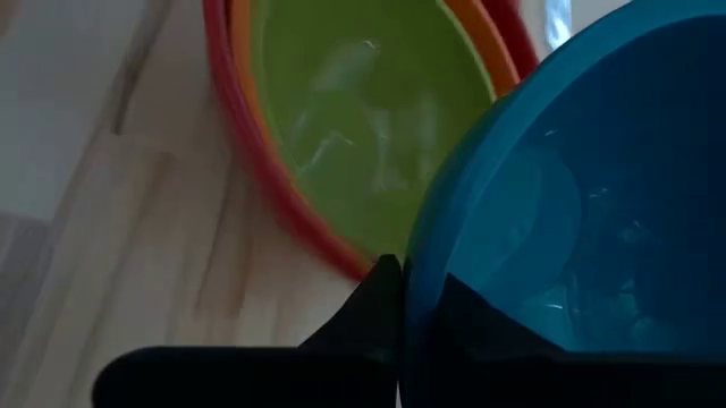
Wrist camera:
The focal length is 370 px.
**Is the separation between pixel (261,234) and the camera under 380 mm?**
Yes.

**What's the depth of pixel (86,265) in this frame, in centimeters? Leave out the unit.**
17.3

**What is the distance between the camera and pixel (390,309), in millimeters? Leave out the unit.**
70

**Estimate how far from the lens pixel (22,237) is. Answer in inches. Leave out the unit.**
6.3

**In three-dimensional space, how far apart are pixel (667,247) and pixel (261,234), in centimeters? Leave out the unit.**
20.4

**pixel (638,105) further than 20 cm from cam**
No.

